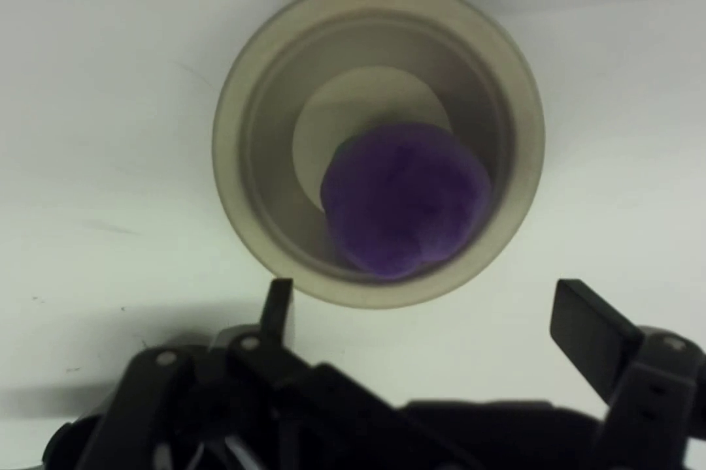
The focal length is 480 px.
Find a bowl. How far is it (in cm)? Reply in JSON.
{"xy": [357, 98], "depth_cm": 25.6}
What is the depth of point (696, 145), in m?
0.25
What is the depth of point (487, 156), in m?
0.24
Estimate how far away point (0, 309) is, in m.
0.32
